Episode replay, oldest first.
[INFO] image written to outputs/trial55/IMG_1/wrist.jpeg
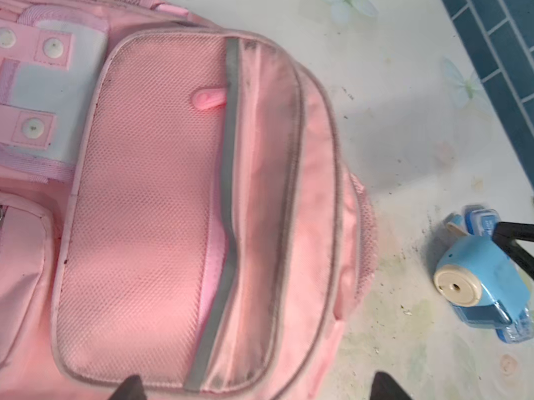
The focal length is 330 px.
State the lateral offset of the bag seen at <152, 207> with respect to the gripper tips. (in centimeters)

left: 7cm

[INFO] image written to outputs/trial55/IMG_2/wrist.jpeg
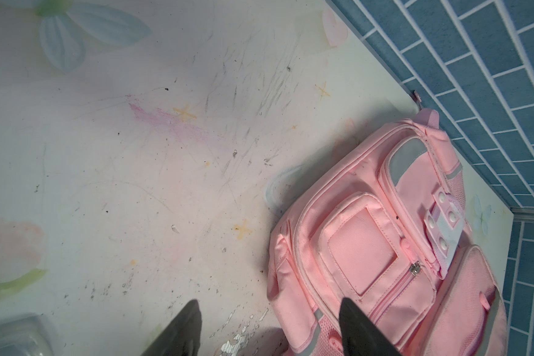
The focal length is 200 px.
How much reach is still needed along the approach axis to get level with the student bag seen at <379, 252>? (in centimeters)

13cm

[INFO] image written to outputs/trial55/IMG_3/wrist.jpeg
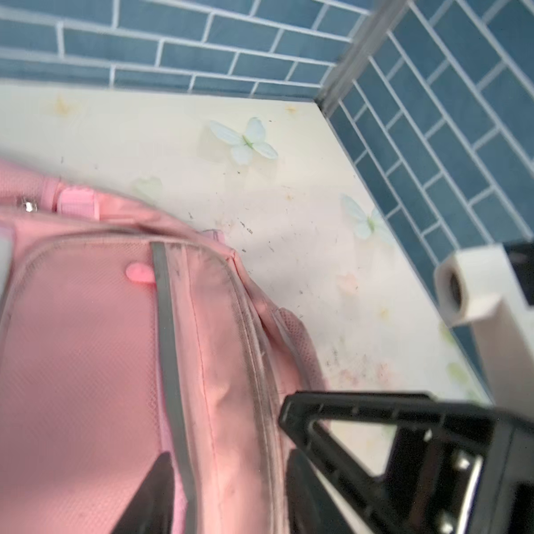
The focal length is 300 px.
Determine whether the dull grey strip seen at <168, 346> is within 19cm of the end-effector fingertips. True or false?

true

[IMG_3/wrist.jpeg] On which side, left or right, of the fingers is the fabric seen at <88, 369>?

left

